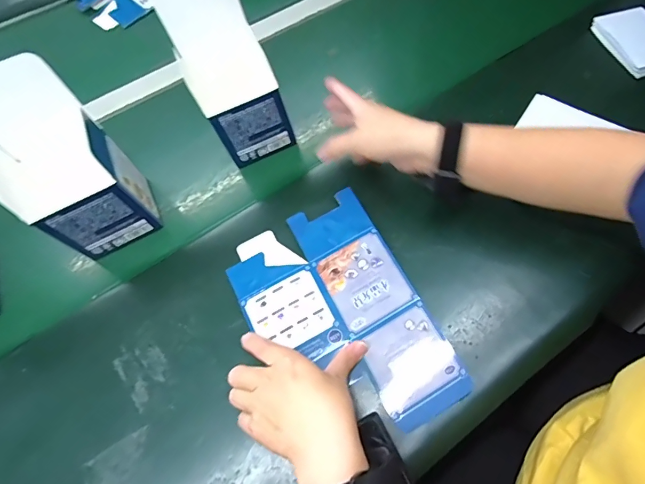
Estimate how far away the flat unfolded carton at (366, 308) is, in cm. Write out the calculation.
Opposite edges: (289, 218), (421, 425)
Actual size ≈ 24.2 cm
Size in the image = √((421 - 289)² + (425 - 218)²) = 246 px
Focal length ≈ 410 px
Distance = focal length · actual size / size in the image = 410 · 24.2 / 246 = 40.3 cm
